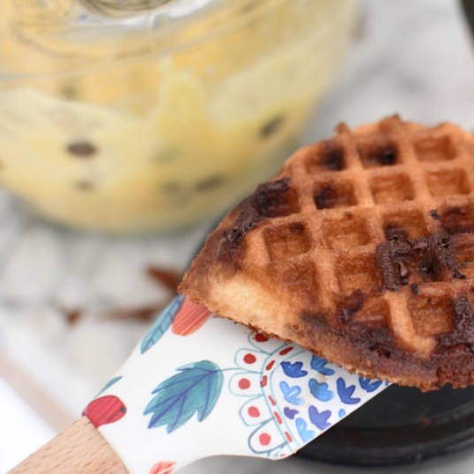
Query: please estimate depth for the floral patterned spatula @ 205,399
(Unit: inches)
Result: 12.9
Query: Report the depth value at the waffle @ 386,257. (Unit: inches)
Result: 13.3
